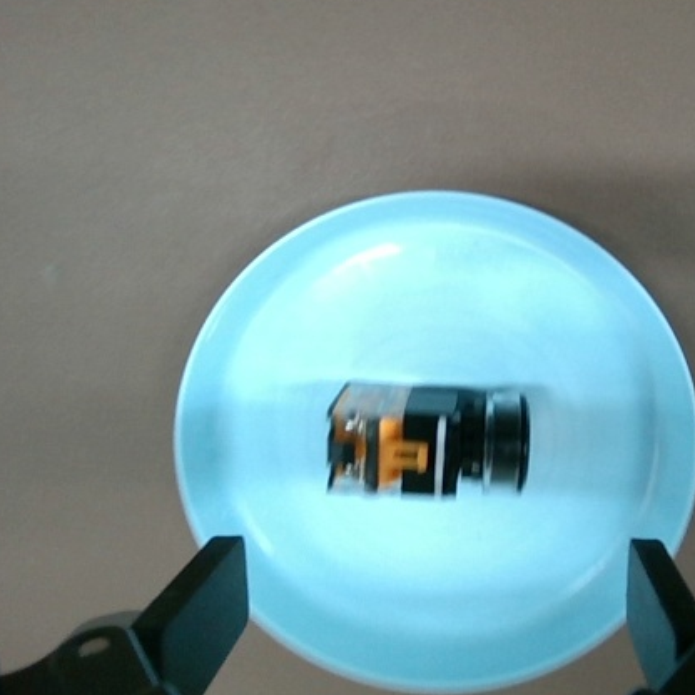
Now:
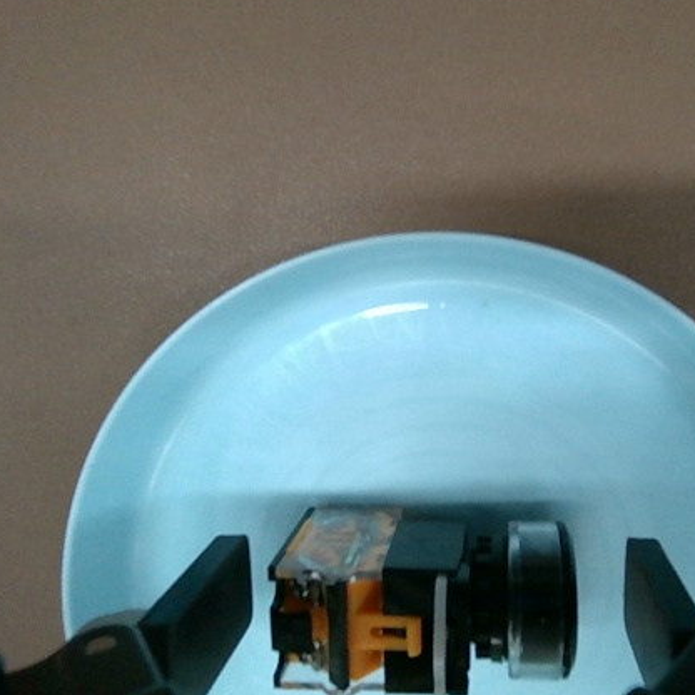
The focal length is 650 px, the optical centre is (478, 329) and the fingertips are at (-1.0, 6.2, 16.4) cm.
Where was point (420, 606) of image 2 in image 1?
[428, 437]
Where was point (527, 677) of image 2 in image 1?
[494, 492]
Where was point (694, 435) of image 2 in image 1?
[618, 344]
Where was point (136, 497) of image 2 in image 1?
[222, 379]
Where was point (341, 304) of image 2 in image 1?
[374, 240]
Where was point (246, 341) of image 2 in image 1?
[306, 263]
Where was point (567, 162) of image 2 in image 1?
[538, 146]
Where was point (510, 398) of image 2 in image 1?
[491, 311]
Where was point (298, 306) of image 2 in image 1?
[344, 240]
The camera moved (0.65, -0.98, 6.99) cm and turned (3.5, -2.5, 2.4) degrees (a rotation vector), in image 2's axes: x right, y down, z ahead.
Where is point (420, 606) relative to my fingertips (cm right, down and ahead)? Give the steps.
Same point in image 1: (428, 437)
Lens distortion: small
With the camera's turn undone = (428, 437) rotated by (-3.5, 2.5, -2.4) degrees = (461, 479)
Shift in y = 479 - 606 = -127 px
Pixels from centre = 479 - 329 = 150 px
Depth = (focal length * move down - pixels from centre * move ahead) / shift = (650 * (-0.98) - 150 * 6.99) / (-127) = (-637 - 1048.5) / (-127) = -1685.5 / (-127) = 13.3 cm
Right of the camera = (x - centre x) * depth / focal length = (420 - 478) * 13.3 / 650 = -1.2 cm
Down from the camera = (y - centre y) * depth / focal length = (606 - 329) * 13.3 / 650 = 5.7 cm
Offset = (right, down, depth) - fingertips = (-1.2, 5.7, 13.3) - (-1.0, 6.2, 16.4) = (-0.2, -0.5, -3.1) cm
Would the fingertips close on that exact spot? maybe
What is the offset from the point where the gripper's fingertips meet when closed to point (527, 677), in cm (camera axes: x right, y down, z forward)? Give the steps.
Same point in image 1: (494, 492)
Lens distortion: small
With the camera's turn undone = (494, 492) rotated by (-3.5, 2.5, -2.4) degrees = (531, 534)
Shift in y = 534 - 677 = -143 px
Pixels from centre = 534 - 329 = 205 px
Depth = (focal length * move down - pixels from centre * move ahead) / shift = (650 * (-0.98) - 205 * 6.99) / (-143) = (-637 - 1432.95) / (-143) = -2069.95 / (-143) = 14.5 cm
Right of the camera = (x - centre x) * depth / focal length = (527 - 478) * 14.5 / 650 = 1.1 cm
Down from the camera = (y - centre y) * depth / focal length = (677 - 329) * 14.5 / 650 = 7.8 cm
Offset = (right, down, depth) - fingertips = (1.1, 7.8, 14.5) - (-1.0, 6.2, 16.4) = (2.1, 1.6, -1.9) cm
Would the fingertips close on that exact spot? maybe
